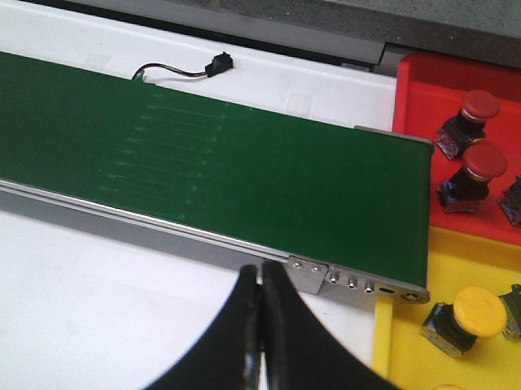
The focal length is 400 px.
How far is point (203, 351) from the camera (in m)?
0.07
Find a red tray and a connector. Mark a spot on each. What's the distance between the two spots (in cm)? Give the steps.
Red tray: at (435, 81), depth: about 52.9 cm
Connector: at (221, 62), depth: about 53.9 cm
Offset in the image plane: about 28.2 cm
Depth offset = 53.9 - 52.9 = 1.0 cm
Straight-line distance = sqrt(offset in the image plane^2 + depth offset^2) = sqrt(28.2^2 + 1.0^2) = 28.2 cm
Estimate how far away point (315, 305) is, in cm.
37.5
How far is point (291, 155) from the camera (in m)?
0.38
